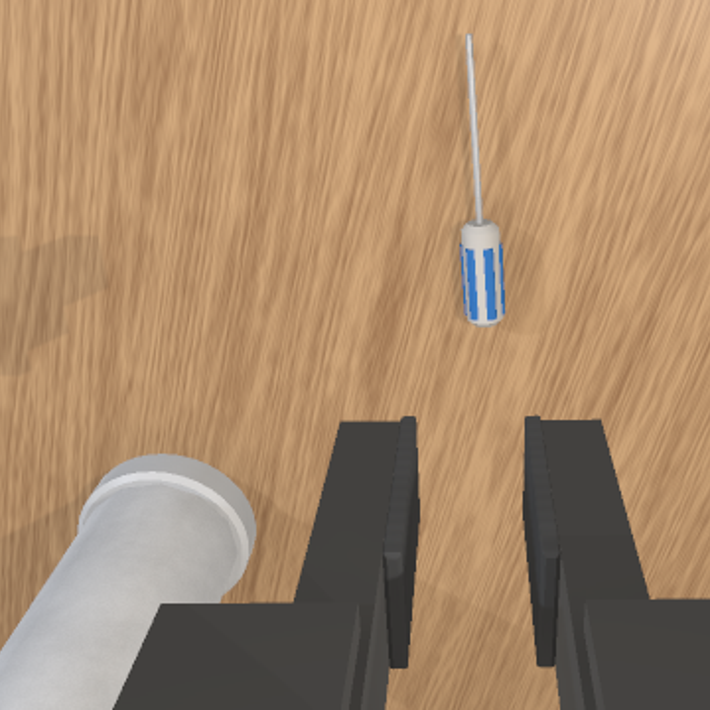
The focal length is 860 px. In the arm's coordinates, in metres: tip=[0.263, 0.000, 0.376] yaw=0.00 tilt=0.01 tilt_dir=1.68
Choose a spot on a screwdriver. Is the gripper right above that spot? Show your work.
Screwdriver: pixel (480, 237)
Going straight down, the gripper lands at: (469, 107)
Gap right in the image ≈ 0.004 m
Gap up in the image ≈ -0.054 m
Image right, in the arm's axes = (cos(yaw), sin(yaw)) = (cos(0.00), sin(0.00)) = (1.000, 0.000)
Image up, in the arm's axes = (-sin(yaw), cos(yaw)) = (0.000, 1.000)
Move = gap right · image right + gap up · image up = 0.004 · (1.000, 0.000) + (-0.054) · (0.000, 1.000) = (0.004, -0.054) m
Target = tip + move = (0.263, 0.000) + (0.004, -0.054) = (0.267, -0.054) m
Distance to move = √(0.004² + (-0.054)²) = 0.054 m
Lined up (within 0.02 m)? 0.054 ≥ 0.02, so no
